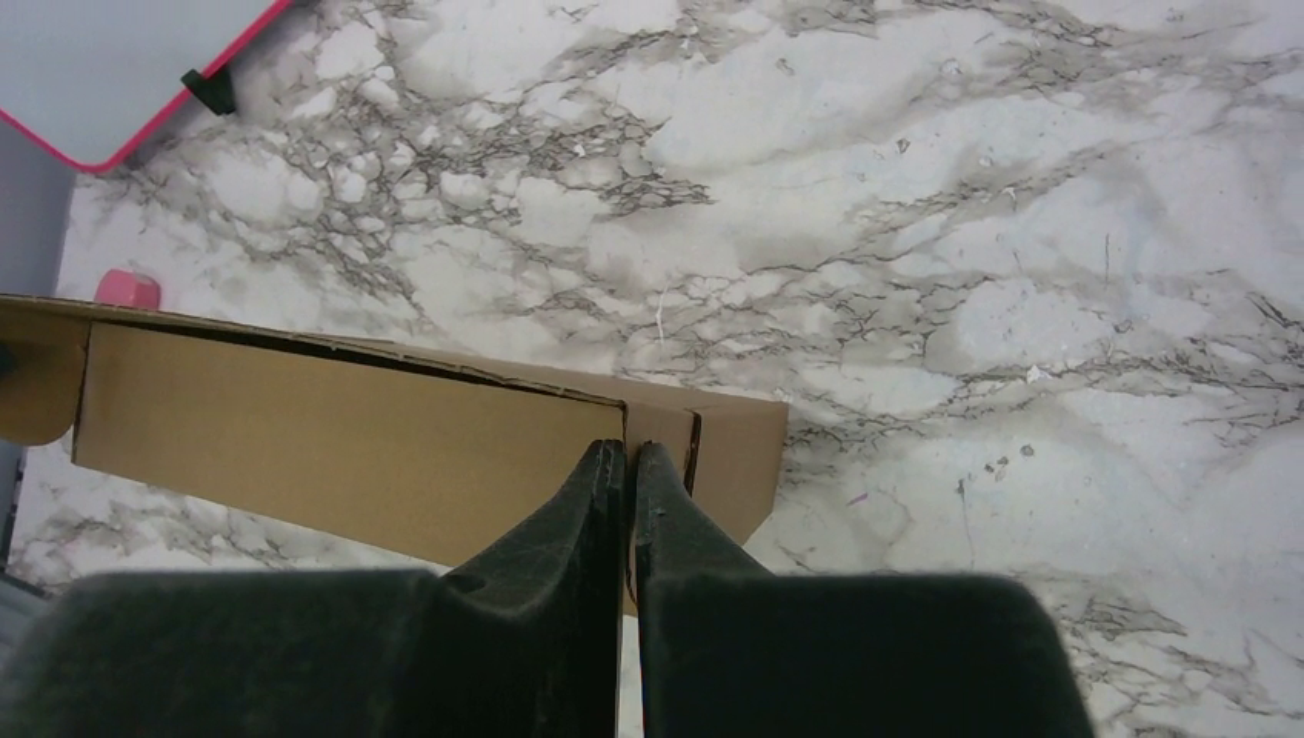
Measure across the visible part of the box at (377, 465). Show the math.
True size ≈ 6.4 cm
Edges: (365, 542), (396, 345)
Apparent size = sqrt((396 - 365)^2 + (542 - 345)^2) = 199 px
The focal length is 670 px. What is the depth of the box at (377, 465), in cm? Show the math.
Distance from the camera = focal length * true size / apparent size = 670 * 6.4 / 199 = 21.5 cm
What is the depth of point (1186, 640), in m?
0.298
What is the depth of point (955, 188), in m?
0.337
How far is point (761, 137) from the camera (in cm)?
37.0
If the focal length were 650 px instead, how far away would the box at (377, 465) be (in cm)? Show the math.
Distance from the camera = focal length * true size / apparent size = 650 * 6.4 / 199 = 20.9 cm
